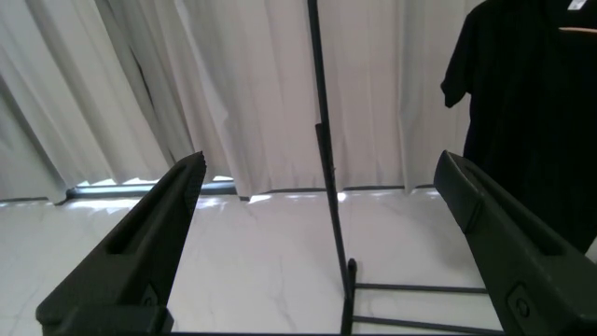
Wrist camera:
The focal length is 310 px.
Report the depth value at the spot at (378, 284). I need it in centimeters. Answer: Depth: 119.0cm.
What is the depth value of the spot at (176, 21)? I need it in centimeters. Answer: 140.0cm from the camera.
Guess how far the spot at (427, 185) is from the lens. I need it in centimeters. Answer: Around 164.3cm.
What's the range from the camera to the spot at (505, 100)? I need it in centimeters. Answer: The depth is 68.0cm.
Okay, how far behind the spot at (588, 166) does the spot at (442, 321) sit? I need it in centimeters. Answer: 39.4cm behind.
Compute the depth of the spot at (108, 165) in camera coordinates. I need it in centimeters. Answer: The depth is 199.5cm.
